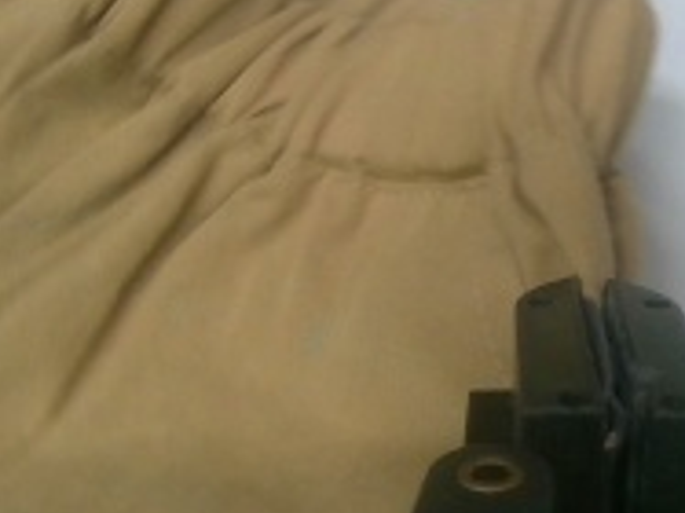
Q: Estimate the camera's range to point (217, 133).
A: 17.8 cm from the camera.
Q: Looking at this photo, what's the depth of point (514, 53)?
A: Roughly 14.9 cm.
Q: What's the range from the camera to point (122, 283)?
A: 15.7 cm.
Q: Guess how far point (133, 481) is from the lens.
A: Roughly 12.9 cm.
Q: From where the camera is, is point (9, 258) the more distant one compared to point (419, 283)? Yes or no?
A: yes
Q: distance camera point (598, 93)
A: It's roughly 13.9 cm from the lens.
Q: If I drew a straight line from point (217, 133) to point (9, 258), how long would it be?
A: Straight line: 4.7 cm.
